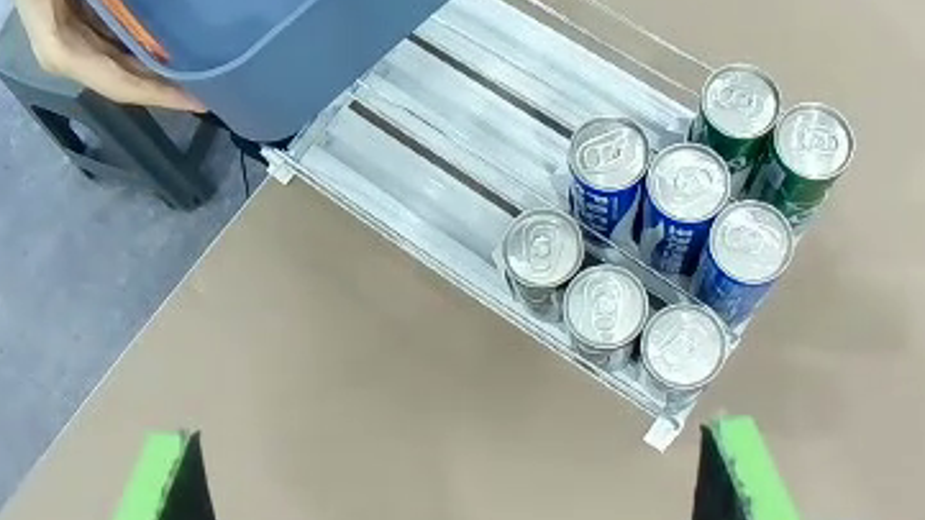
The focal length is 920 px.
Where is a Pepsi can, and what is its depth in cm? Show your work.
Pixel: (608, 147)
Edges: (572, 178), (644, 178)
Size in the image = 644 − 572 = 72 px
Actual size ≈ 4.4 cm
Depth = focal length × actual size ÷ size in the image = 920 × 4.4 ÷ 72 = 56.2 cm
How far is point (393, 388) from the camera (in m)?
0.672
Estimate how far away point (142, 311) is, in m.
1.667
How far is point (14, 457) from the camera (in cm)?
157.5
